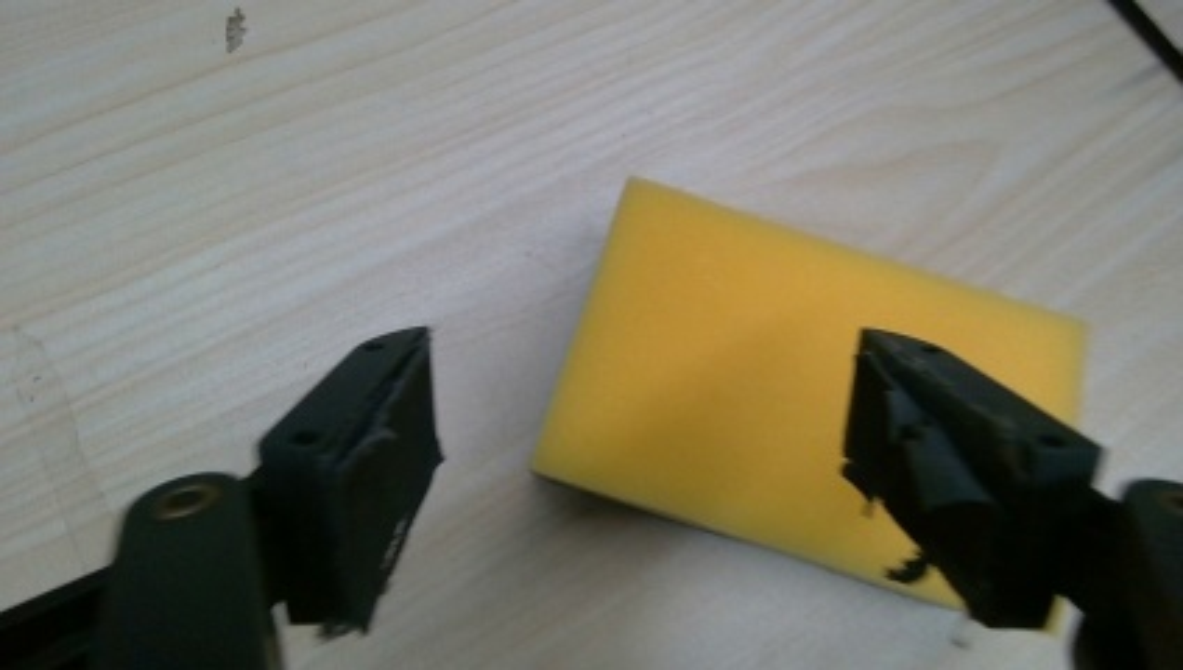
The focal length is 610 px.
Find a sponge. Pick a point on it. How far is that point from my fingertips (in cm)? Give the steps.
Where the fingertips would meet: at (643, 375), depth ~ 11.4 cm
Sponge: at (696, 422), depth ~ 12.8 cm
Forward = object depth - fingertip depth = 12.8 - 11.4 = 1.4 cm
Right of the fingertips ~ 1.2 cm
Down from the fingertips ~ 1.1 cm
Total distance = sqrt(forward**2 + right**2 + down**2) = sqrt(1.4**2 + 1.2**2 + 1.1**2) = 2.1 cm
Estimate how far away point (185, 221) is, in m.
0.167
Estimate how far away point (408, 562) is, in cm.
14.7
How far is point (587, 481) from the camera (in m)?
0.124
